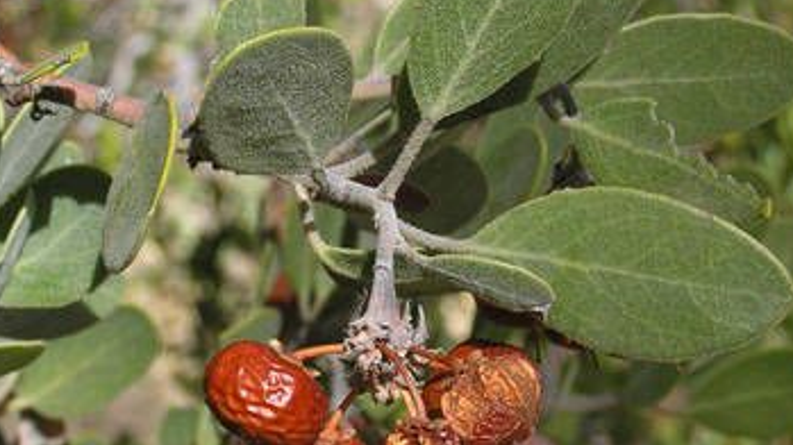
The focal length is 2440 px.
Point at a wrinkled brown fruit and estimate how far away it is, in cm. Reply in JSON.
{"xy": [264, 396], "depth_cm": 18.7}
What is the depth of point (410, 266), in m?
0.183
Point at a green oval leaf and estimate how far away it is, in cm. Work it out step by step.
Position in the image: (641, 273)
Edge pixels: (478, 232), (787, 309)
Apparent span = sqrt((787 - 478)**2 + (309 - 232)**2) = 318 px
Real span ~ 2.3 cm
Distance from the camera = focal length * real span / apparent span = 2440 * 2.3 / 318 = 17.6 cm
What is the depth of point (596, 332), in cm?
18.2
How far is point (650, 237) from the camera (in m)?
0.179
